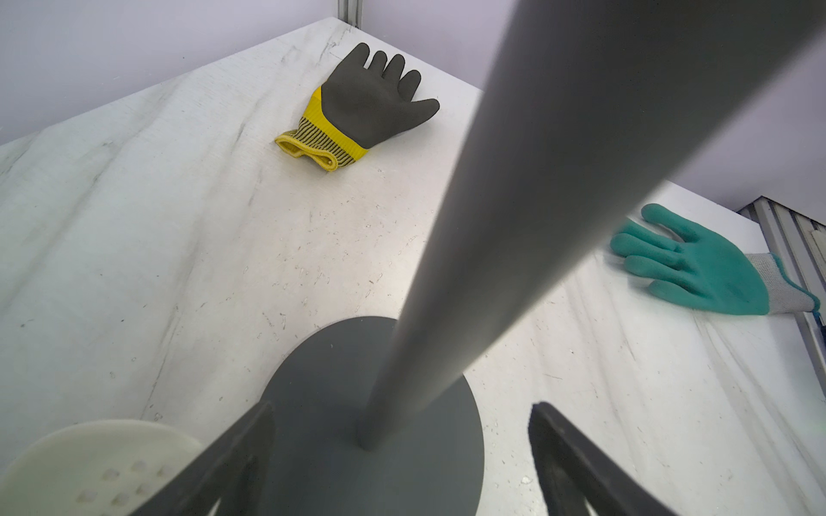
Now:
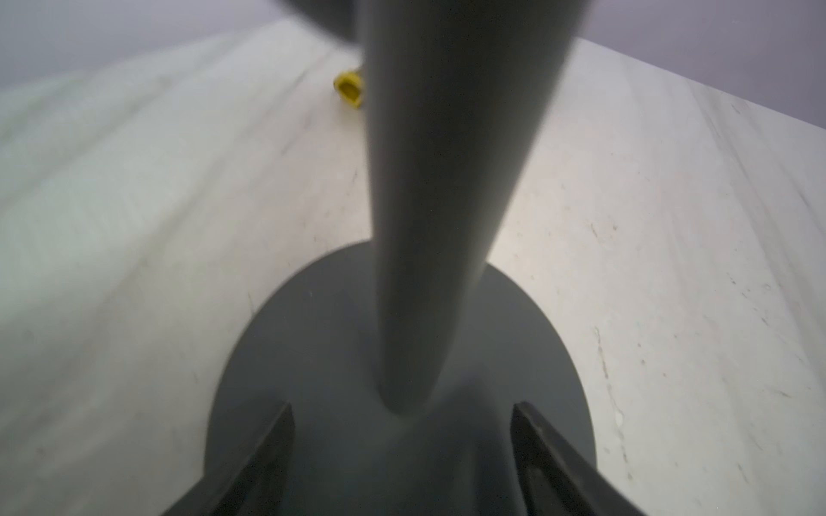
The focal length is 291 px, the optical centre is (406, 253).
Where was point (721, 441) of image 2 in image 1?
[525, 330]
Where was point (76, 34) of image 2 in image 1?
out of view
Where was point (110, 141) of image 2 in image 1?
[89, 214]
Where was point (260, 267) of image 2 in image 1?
[265, 293]
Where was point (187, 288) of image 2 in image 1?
[218, 318]
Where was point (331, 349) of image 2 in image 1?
[328, 333]
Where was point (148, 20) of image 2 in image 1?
[70, 83]
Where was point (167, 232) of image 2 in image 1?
[183, 282]
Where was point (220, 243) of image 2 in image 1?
[228, 283]
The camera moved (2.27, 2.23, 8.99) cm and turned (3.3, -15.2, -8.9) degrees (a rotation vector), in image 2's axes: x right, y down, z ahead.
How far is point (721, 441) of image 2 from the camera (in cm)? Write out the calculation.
Match in image 1: (525, 330)
Lens distortion: small, but non-square pixels can throw off triangulation
Estimated depth ≈ 11.2 cm
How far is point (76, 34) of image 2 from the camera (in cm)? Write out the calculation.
Match in image 1: out of view, so can't triangulate
Estimated depth ≈ 23.0 cm
